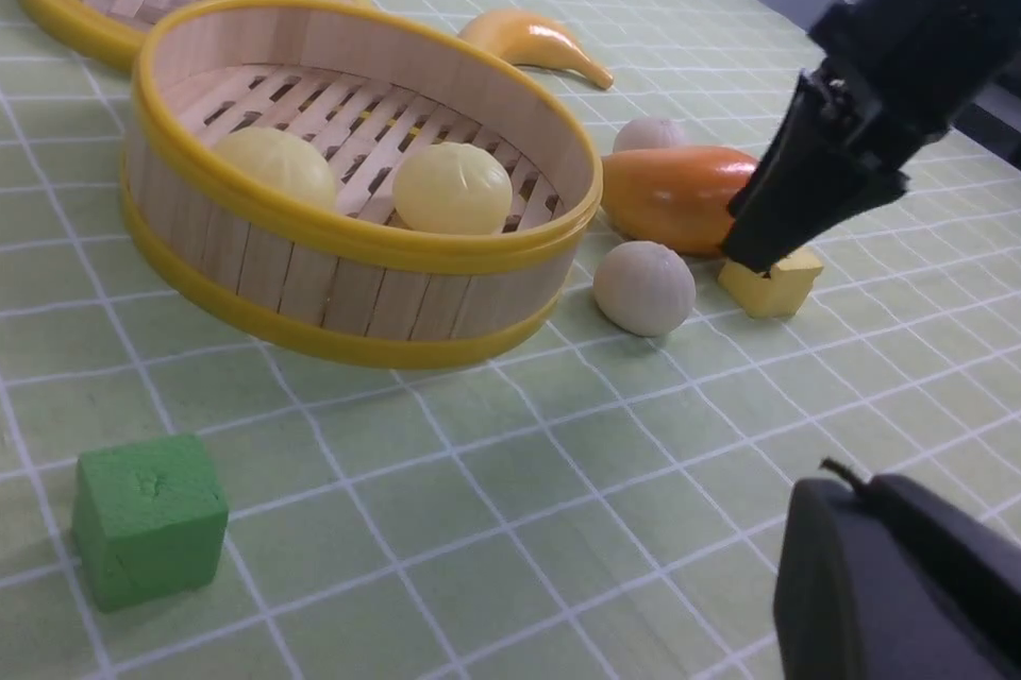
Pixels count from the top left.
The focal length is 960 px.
Suppose someone pokes the yellow cube at x=768, y=293 so it slides left in the picture; does it go away from the centre or toward the centre of the frame?
Answer:
toward the centre
Would you be wrong to say the yellow cube at x=768, y=293 is in neither the centre nor the left of the picture?
Answer:
no
